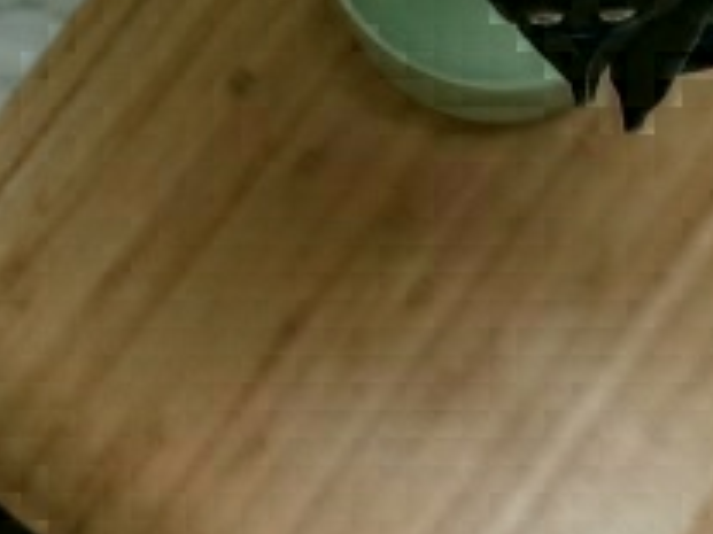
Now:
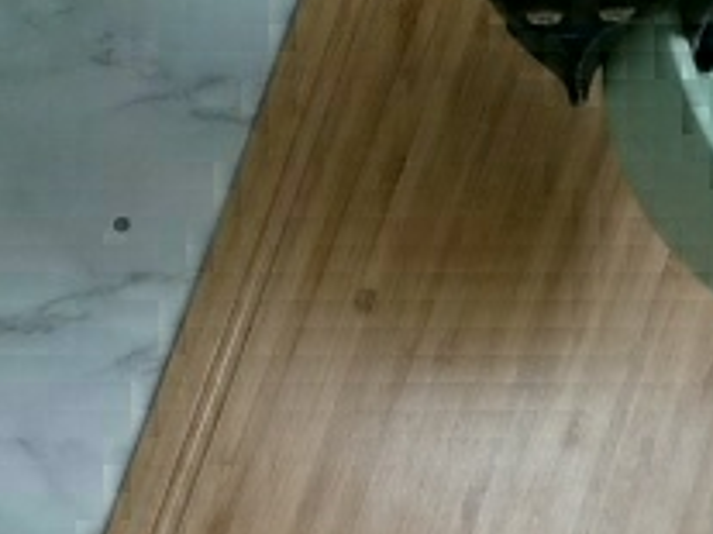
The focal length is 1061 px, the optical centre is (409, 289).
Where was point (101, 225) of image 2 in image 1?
out of view
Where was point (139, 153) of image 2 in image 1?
out of view
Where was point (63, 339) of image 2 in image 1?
out of view
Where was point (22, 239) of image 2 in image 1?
out of view
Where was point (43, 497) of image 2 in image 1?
out of view
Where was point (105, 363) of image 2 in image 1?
out of view
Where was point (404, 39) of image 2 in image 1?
out of view
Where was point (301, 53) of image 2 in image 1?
out of view
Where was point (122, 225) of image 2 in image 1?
out of view
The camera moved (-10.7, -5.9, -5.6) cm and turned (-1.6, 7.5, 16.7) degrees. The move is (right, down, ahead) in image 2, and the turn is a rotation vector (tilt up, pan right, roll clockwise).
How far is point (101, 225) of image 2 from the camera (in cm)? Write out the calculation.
Same point in image 1: out of view, so can't triangulate
Depth ~ 42.7 cm
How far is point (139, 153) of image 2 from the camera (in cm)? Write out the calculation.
Same point in image 1: out of view, so can't triangulate
Depth ~ 43.0 cm
